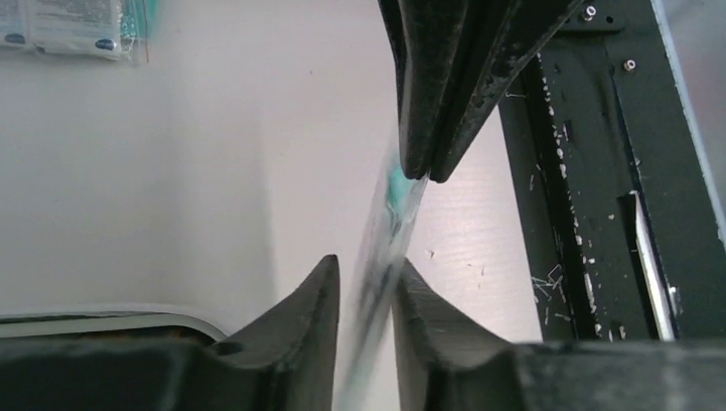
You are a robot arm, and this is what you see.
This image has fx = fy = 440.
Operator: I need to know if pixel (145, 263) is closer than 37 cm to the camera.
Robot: Yes.
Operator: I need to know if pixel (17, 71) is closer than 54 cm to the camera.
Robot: Yes.
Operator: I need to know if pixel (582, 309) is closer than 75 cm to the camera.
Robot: Yes.
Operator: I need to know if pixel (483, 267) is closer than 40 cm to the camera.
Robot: Yes.
